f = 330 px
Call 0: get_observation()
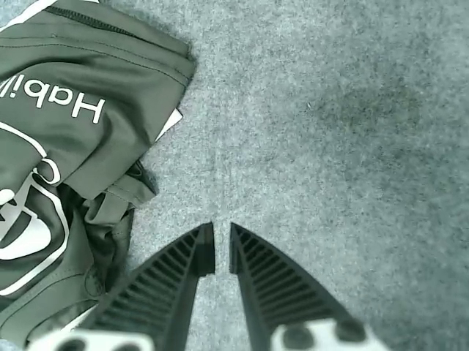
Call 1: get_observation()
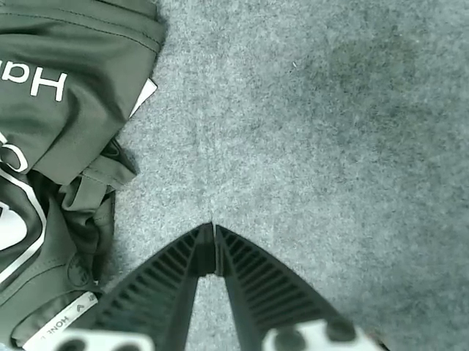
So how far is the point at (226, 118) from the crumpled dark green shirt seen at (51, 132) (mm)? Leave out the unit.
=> 111
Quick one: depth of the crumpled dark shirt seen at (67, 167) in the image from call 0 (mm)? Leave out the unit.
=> 224
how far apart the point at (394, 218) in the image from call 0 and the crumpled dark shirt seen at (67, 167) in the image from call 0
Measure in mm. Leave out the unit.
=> 232
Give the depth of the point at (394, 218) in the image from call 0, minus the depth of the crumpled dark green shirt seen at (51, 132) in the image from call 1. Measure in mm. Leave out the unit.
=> 37
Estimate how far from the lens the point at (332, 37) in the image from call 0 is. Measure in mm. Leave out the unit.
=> 240
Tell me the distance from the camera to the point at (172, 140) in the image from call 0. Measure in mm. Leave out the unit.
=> 260
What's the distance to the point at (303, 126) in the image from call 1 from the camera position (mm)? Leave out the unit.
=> 226
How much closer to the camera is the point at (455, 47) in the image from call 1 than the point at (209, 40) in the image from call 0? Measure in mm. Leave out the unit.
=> 44
